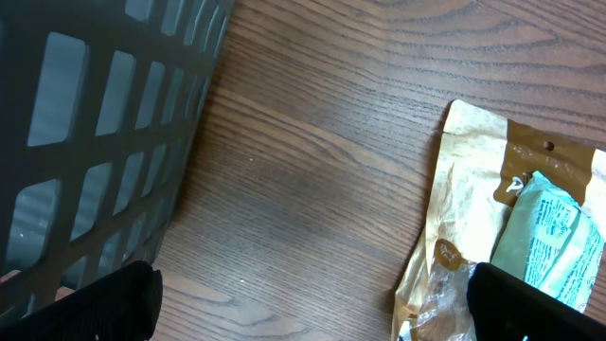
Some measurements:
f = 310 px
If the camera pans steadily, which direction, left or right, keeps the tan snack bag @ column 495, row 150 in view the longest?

right

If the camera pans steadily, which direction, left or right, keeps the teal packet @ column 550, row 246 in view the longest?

right

